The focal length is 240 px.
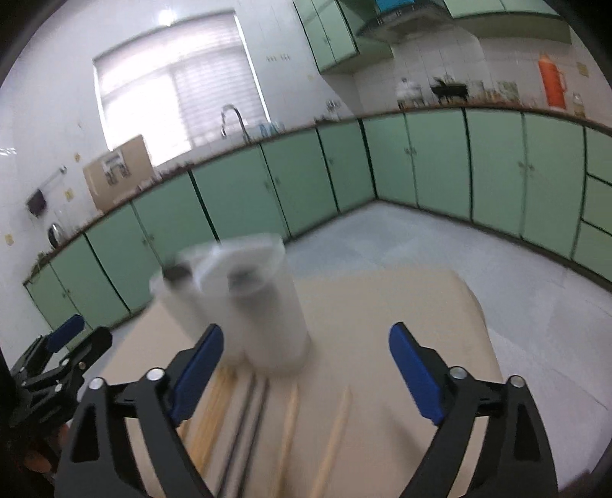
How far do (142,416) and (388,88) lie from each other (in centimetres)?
254.8

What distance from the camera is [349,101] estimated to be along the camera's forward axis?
2090 mm

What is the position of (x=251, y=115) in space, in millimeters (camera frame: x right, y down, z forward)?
(-485, -1289, 1764)

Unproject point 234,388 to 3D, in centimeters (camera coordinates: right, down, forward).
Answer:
(-7.6, 13.6, 21.5)

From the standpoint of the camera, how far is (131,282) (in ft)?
4.252

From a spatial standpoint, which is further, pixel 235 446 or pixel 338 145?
pixel 338 145

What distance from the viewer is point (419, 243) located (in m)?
1.268

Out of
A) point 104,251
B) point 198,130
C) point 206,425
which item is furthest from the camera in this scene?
point 198,130

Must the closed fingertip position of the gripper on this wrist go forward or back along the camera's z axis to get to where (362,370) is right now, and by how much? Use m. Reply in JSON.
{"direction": "forward", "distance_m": 0.072}

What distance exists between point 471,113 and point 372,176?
1122 millimetres

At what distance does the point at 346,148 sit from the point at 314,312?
1.720m

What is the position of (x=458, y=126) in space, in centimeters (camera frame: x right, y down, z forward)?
(86.7, -76.0, 96.6)

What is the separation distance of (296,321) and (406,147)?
1628 millimetres

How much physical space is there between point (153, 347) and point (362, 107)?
9.092 feet

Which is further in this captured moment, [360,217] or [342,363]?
[360,217]

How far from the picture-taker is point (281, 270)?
197 mm

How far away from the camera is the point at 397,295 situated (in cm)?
27.6

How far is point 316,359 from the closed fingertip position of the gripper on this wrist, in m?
0.119

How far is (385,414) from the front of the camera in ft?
0.511

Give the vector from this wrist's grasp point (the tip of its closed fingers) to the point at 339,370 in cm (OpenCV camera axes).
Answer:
(3.2, 7.0, 8.1)

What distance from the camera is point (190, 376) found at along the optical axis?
72mm

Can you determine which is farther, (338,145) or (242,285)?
(338,145)

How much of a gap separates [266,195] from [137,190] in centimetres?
90.0

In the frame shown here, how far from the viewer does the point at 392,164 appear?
1.619 m

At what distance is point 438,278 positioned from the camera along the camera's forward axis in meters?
0.276

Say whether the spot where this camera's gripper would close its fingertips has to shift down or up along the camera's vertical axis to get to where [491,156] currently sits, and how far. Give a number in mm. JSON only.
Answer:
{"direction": "up", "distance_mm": 594}

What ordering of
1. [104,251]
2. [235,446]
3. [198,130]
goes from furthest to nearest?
[198,130] > [104,251] > [235,446]
